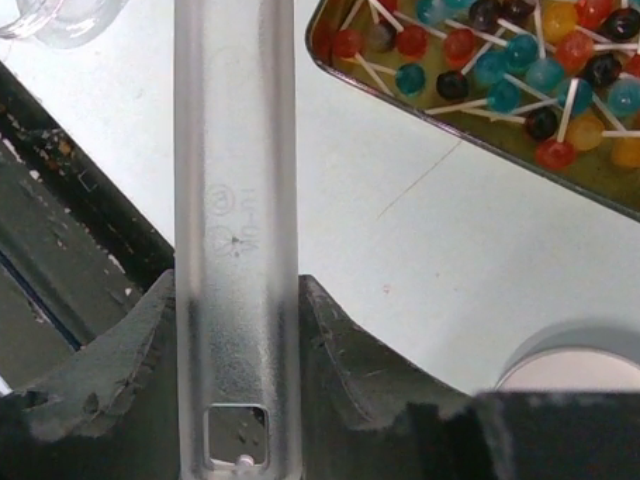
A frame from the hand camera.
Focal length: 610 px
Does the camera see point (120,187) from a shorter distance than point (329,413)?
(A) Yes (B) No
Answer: B
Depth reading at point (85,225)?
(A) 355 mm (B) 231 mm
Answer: A
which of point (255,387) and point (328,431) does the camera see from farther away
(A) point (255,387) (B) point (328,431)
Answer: A
